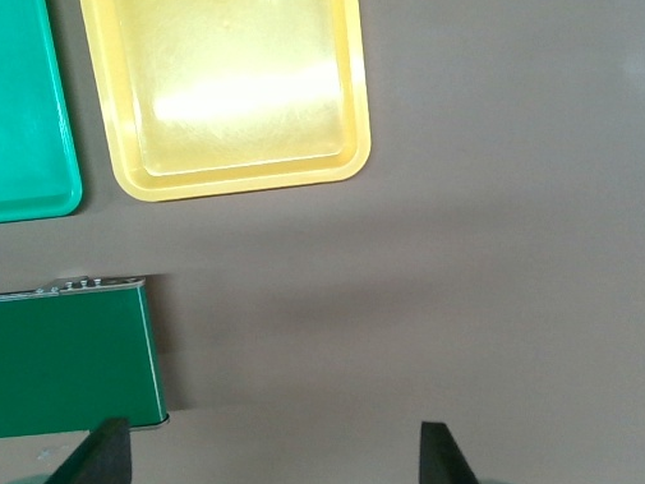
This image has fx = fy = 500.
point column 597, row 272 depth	57 cm.
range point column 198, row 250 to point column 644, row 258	50 cm.
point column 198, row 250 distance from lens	55 cm.
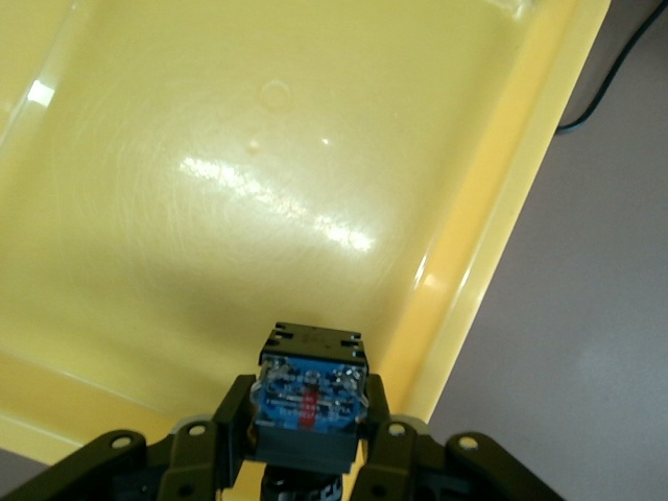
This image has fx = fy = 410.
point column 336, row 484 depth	14 cm.
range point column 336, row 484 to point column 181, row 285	12 cm.
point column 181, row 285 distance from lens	20 cm.
